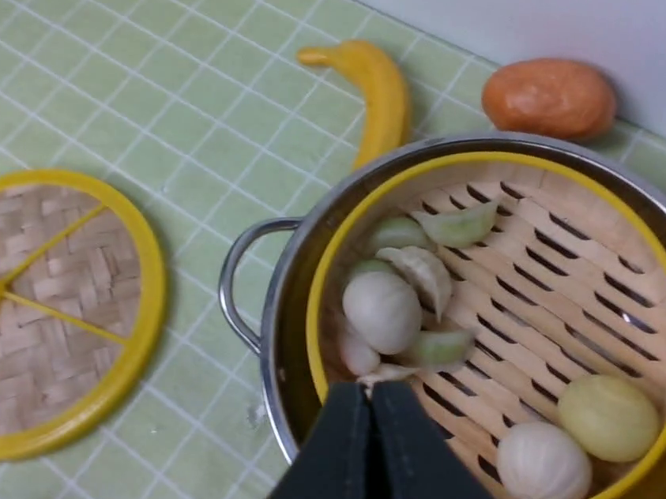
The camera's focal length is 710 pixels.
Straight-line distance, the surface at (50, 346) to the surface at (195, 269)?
4.4 inches.

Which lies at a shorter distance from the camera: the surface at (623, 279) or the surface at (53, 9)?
The surface at (623, 279).

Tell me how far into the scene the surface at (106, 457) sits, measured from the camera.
19.0 inches.

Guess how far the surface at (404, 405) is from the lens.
4.1 inches.

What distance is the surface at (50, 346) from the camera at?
19.3 inches.

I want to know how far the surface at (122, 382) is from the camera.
18.8 inches.

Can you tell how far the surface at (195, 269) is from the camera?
21.1 inches.

